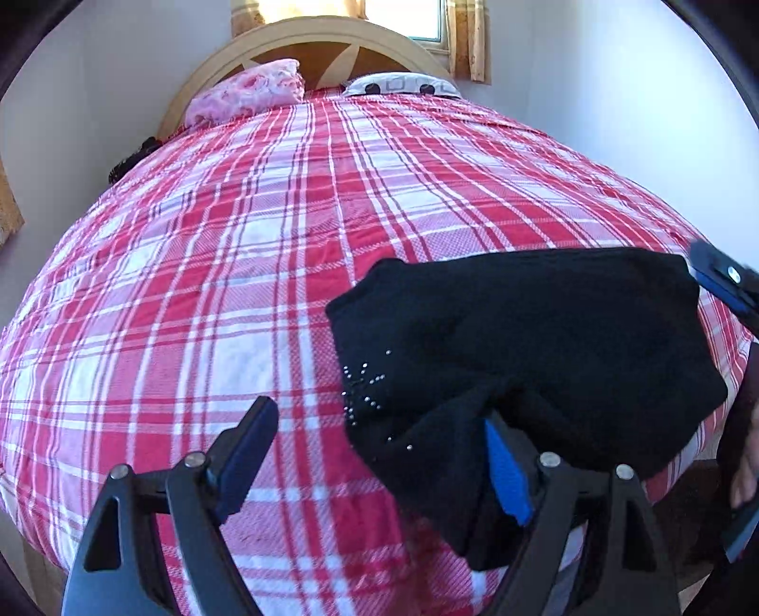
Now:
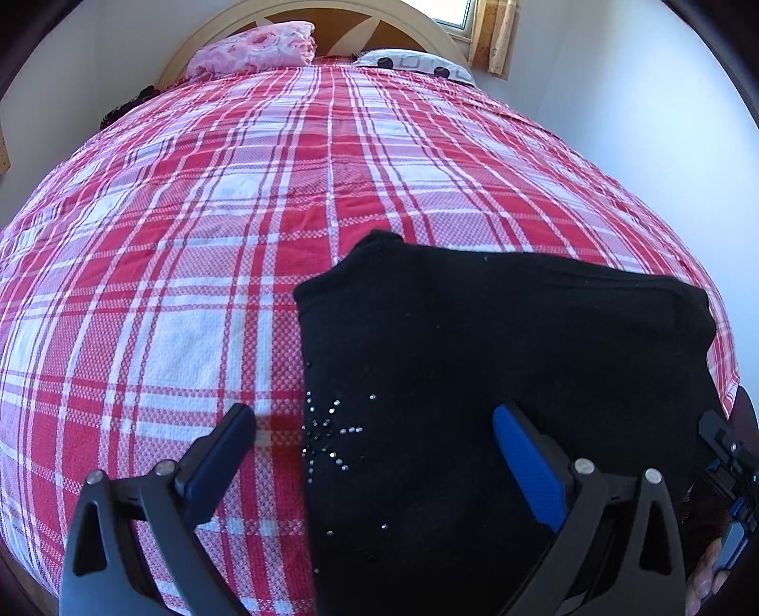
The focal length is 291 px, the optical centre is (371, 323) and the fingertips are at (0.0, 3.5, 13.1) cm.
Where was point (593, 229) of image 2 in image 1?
[574, 221]
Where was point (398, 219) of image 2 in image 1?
[400, 243]
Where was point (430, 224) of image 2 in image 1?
[426, 243]
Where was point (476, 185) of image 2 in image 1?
[465, 202]
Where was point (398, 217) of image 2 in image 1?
[400, 242]
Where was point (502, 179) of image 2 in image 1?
[488, 192]
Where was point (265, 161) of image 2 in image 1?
[281, 206]
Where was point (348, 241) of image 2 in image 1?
[362, 267]
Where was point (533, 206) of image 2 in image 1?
[516, 212]
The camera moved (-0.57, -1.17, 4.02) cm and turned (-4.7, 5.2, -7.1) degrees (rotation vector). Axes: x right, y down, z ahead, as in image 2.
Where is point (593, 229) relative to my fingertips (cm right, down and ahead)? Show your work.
Same point in image 1: (574, 221)
Lens distortion: too large to triangulate
Depth ≈ 19.7 cm
Right of the camera ≈ 20.2 cm
Down from the camera ≈ -8.6 cm
Offset = (right, down, depth) − fingertips = (20.2, -8.6, 19.7) − (0.0, 3.5, 13.1) = (20.2, -12.1, 6.6) cm
Between the fingers? no
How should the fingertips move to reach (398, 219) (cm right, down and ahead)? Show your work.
Same point in image 1: (400, 243)
Lens distortion: small
With the camera's turn undone = (400, 243) rotated by (4.7, -5.2, 7.1) degrees = (385, 220)
Disparity in x = 385 − 398 = -13 px
Pixels from centre = 385 − 371 = 14 px
Depth = (focal length × move right − pixels from centre × move ahead) / disparity = (291 × (-0.57) − 14 × 4.02) / (-13) = (-165.87 − 56.28) / (-13) = -222.15 / (-13) = 17.1 cm
Right of the camera ≈ 1.7 cm
Down from the camera ≈ -6.4 cm
Offset = (right, down, depth) − fingertips = (1.7, -6.4, 17.1) − (0.0, 3.5, 13.1) = (1.7, -9.9, 4.0) cm
Between the fingers? no
